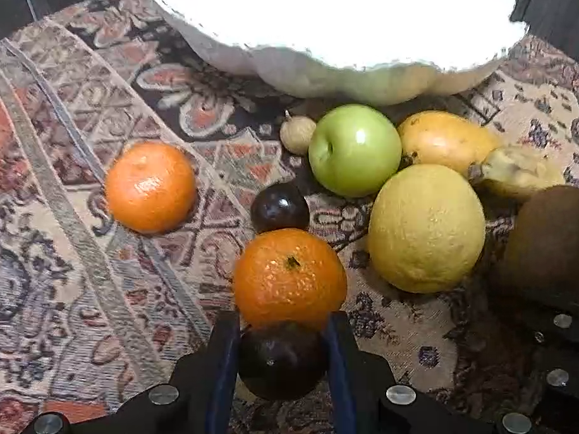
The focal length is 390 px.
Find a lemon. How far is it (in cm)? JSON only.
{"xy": [428, 220], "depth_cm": 14.7}
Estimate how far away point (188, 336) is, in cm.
16.6
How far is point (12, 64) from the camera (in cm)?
27.7
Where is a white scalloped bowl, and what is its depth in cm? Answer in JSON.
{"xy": [311, 7], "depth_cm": 30.8}
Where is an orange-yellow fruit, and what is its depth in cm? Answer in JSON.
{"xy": [150, 184], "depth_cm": 17.4}
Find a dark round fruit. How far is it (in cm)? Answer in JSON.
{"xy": [284, 357], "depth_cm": 10.6}
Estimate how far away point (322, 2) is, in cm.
31.2
